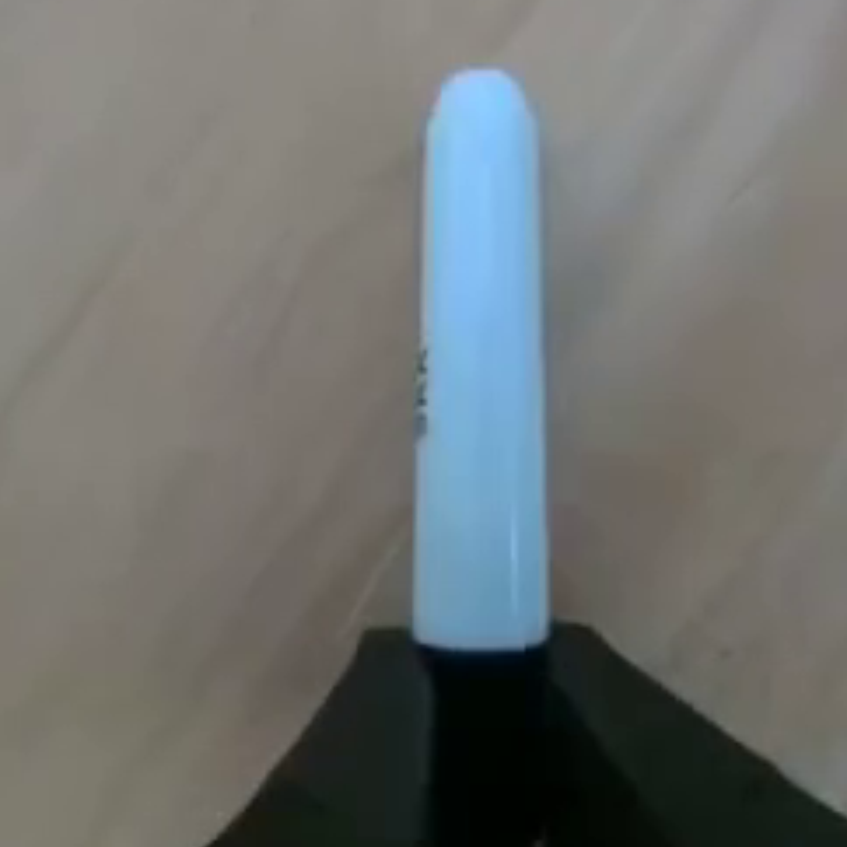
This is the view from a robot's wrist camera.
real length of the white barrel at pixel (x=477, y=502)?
Roughly 4.5 cm at its longest.
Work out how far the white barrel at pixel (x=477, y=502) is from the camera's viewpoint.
The white barrel at pixel (x=477, y=502) sits about 8.8 cm away.
